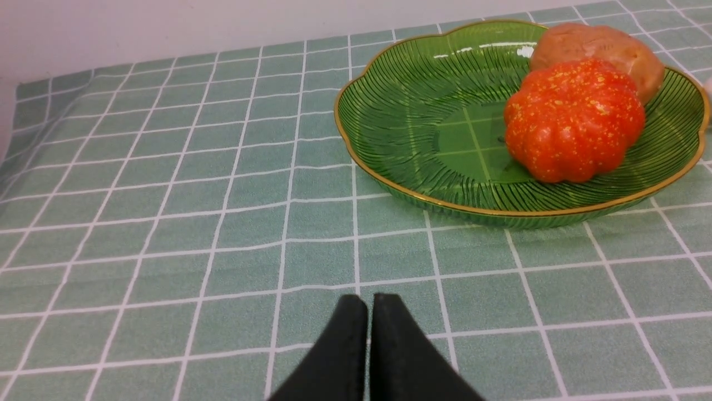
> how much deeper in the frame is the spot at pixel (x=351, y=211) than the spot at pixel (x=276, y=358)
Answer in a sentence.
Measured from the camera, the spot at pixel (x=351, y=211) sits behind the spot at pixel (x=276, y=358) by 8.1 cm.
> Which is farther out, the spot at pixel (x=239, y=333) or the spot at pixel (x=535, y=81)? Answer in a sentence.
Depth comparison of the spot at pixel (x=239, y=333) and the spot at pixel (x=535, y=81): the farther is the spot at pixel (x=535, y=81).
> depth from camera for the spot at pixel (x=530, y=199)
Answer in a sentence.
From the viewpoint of this photo, the spot at pixel (x=530, y=199) is 33.6 cm away.
> Could you estimate how far the spot at pixel (x=359, y=281) is from the camera? Answer in a sentence.
Measured from the camera, the spot at pixel (x=359, y=281) is 30.4 cm away.
> Depth reading at the spot at pixel (x=642, y=215)? Answer in a sentence.
The spot at pixel (x=642, y=215) appears at a camera distance of 32.2 cm.
